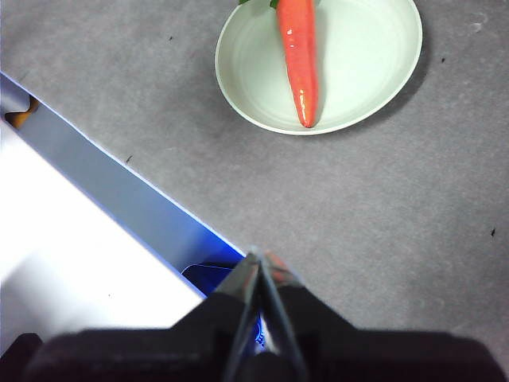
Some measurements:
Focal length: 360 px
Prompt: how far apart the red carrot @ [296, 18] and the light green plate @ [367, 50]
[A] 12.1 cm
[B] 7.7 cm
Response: [B]

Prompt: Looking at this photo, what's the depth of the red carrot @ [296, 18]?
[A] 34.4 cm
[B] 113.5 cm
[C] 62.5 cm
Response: [A]

